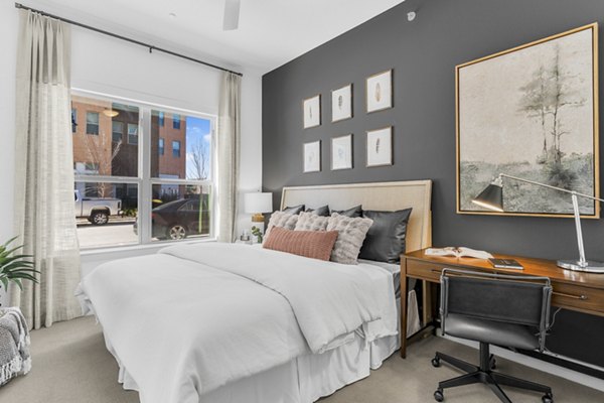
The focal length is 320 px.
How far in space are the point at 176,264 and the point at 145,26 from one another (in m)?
2.73

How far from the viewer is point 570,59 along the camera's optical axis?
6.89 ft

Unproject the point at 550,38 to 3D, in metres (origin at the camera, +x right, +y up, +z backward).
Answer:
(1.69, 1.11, -2.18)

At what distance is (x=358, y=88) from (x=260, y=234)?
7.23 ft

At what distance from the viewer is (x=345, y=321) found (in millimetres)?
1908

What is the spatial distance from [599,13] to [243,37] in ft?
10.4

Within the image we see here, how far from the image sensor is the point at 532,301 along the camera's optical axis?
1638mm

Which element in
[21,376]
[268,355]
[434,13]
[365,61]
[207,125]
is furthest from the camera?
[207,125]

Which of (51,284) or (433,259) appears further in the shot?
(51,284)

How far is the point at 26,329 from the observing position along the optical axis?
2283 millimetres

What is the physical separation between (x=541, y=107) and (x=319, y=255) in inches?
74.8

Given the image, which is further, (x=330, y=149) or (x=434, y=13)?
(x=330, y=149)

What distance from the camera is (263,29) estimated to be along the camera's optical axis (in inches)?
140

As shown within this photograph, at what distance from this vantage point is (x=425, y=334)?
2.75 m

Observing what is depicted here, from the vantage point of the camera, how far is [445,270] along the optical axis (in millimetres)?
2031

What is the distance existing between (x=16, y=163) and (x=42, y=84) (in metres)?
0.79

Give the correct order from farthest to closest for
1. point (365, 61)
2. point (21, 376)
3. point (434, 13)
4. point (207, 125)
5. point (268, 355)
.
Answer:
point (207, 125) > point (365, 61) > point (434, 13) > point (21, 376) > point (268, 355)

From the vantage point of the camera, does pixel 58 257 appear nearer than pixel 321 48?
Yes

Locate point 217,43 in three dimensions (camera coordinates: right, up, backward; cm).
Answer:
(-102, 192, -390)

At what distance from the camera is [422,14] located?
2.91m

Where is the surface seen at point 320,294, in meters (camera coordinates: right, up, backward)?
(0.11, -0.54, -1.85)

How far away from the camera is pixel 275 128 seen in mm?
4629

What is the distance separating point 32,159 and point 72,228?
72 centimetres
